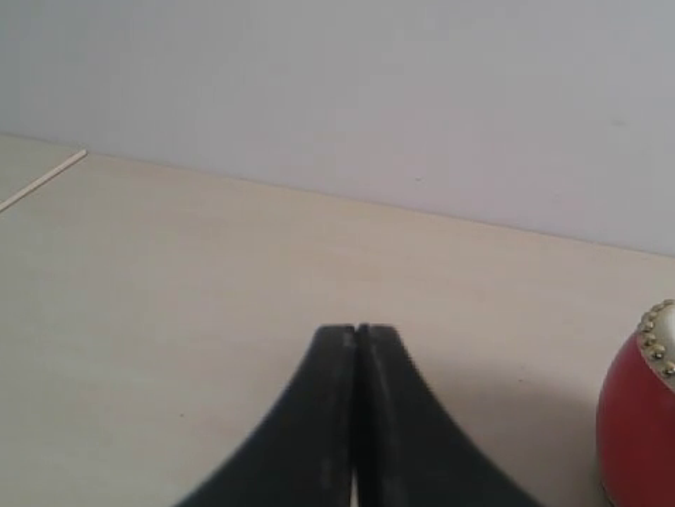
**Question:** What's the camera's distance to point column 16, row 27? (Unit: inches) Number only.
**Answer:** 26.2

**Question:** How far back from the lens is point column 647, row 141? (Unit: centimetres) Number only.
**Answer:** 61.6

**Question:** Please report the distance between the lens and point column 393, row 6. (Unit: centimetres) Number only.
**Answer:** 58.7

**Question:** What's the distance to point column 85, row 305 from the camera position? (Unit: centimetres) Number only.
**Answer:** 50.1

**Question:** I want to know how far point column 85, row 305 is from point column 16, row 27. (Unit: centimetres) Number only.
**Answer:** 32.9

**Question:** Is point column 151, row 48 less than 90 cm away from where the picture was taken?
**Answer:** Yes.

